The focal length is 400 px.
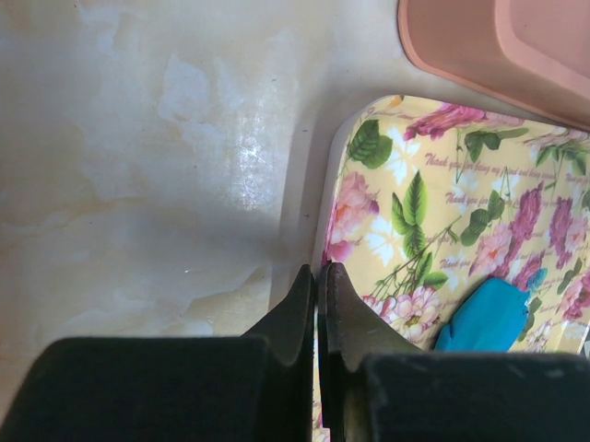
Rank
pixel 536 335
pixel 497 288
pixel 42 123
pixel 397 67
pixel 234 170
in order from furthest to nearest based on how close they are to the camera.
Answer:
pixel 536 335
pixel 497 288
pixel 397 67
pixel 234 170
pixel 42 123

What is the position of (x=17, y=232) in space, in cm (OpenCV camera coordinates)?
(-7.0, 0.3, 10.5)

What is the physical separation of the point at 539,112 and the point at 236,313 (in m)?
0.19

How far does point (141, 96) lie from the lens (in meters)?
0.11

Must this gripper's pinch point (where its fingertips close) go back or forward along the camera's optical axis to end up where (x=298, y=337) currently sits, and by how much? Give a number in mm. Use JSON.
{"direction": "back", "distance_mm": 68}

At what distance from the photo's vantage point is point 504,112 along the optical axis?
0.19 meters

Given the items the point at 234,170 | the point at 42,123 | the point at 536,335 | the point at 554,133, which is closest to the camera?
the point at 42,123

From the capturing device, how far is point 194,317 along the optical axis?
0.456 feet

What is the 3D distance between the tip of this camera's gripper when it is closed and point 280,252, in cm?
1.8

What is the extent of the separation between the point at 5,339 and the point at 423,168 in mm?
155

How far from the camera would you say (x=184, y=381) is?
1.28 inches

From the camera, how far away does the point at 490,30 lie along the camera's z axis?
0.12m

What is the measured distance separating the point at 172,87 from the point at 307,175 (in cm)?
5.4

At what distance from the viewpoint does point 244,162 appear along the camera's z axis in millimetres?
130

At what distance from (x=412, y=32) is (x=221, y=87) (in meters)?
0.07

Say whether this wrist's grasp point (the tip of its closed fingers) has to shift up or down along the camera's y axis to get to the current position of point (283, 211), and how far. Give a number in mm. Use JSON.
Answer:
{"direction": "up", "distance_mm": 23}

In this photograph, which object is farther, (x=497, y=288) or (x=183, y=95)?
(x=497, y=288)

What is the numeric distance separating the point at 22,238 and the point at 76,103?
37 millimetres

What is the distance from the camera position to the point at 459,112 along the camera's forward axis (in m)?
0.16

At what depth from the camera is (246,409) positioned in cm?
3.1

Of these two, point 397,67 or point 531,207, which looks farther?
point 531,207

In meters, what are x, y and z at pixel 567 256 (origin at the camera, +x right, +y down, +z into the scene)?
(0.199, 0.026, 0.276)

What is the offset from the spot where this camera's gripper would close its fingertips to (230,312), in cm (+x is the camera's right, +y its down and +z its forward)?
(-3.4, 1.4, -0.3)

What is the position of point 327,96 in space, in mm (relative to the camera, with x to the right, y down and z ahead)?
(12, -43, 138)

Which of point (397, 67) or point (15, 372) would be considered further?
point (397, 67)

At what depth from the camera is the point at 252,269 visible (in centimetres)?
14.5
